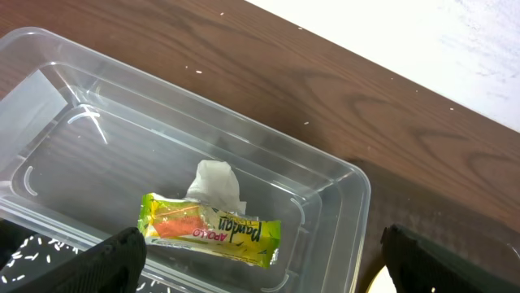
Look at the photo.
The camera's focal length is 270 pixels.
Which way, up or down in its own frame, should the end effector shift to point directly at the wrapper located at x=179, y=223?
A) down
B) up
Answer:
A
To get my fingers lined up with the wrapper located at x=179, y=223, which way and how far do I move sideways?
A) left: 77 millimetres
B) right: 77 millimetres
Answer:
A
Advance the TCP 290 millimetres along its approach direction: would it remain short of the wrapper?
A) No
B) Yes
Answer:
A
